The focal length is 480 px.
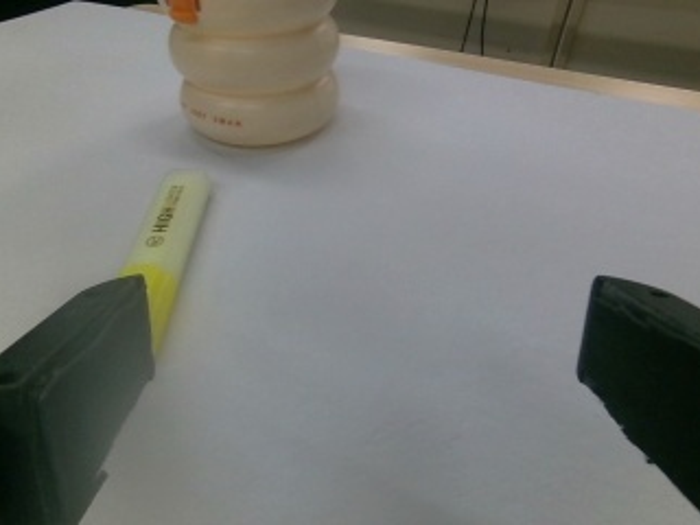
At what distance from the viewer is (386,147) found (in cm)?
29.3

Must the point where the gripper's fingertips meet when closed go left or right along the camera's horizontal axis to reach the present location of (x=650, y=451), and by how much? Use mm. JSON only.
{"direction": "right", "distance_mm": 47}

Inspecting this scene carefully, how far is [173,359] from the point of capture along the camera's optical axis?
170mm

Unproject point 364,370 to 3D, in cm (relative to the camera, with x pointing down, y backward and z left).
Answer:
(3.9, -17.0, -0.5)

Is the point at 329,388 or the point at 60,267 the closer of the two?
the point at 329,388

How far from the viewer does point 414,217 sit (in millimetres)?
240

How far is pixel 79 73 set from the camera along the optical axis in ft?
1.249

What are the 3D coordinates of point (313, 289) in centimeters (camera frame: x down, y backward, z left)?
(1.2, -20.0, 1.6)

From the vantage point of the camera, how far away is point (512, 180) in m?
0.266

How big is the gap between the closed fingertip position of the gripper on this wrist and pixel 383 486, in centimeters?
6.6

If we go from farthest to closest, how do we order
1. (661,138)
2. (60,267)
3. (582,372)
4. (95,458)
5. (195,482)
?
1. (661,138)
2. (60,267)
3. (195,482)
4. (582,372)
5. (95,458)

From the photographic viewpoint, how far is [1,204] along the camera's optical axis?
24.0 centimetres

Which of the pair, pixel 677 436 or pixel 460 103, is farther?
pixel 460 103

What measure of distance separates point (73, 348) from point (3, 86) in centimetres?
41.1

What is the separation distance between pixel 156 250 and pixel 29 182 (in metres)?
0.125

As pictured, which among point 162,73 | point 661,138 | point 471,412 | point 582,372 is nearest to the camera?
point 582,372

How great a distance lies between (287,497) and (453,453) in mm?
52

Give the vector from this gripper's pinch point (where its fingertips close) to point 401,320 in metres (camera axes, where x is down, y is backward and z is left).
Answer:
(0.016, -0.076, -0.018)

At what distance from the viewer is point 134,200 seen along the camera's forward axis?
0.809 ft

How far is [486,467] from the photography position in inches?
5.73

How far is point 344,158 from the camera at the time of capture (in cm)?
28.1

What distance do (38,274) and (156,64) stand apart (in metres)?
0.266

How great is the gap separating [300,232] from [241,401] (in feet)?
0.307

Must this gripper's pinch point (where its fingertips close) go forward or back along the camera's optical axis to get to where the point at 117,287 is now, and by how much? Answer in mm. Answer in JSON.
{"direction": "back", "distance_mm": 31}

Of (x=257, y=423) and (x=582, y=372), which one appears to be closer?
(x=582, y=372)

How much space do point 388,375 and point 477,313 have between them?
0.157 ft

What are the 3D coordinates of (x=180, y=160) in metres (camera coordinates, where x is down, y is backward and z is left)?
(-0.061, -0.277, 0.101)
